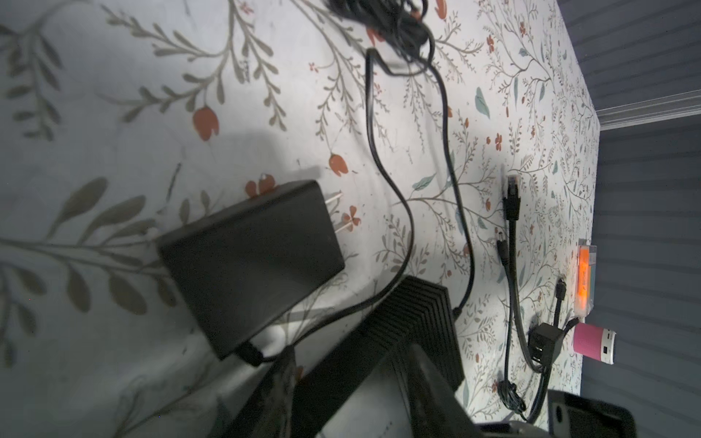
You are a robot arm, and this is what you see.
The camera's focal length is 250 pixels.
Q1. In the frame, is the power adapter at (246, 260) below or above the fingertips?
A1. above

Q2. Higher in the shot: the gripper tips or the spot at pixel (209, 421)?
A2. the gripper tips

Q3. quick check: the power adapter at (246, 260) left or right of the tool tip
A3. left

